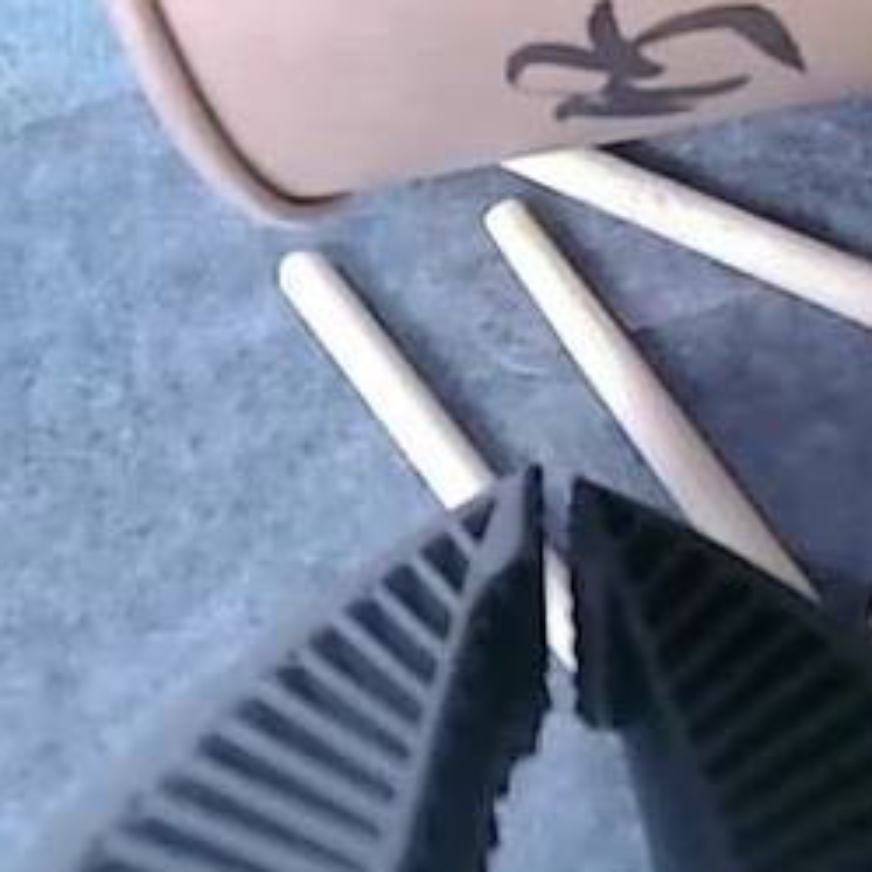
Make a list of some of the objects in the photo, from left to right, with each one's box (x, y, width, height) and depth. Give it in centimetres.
1. wooden stick: [280, 252, 294, 417]; 16.4 cm
2. wooden stick: [487, 200, 329, 399]; 15.4 cm

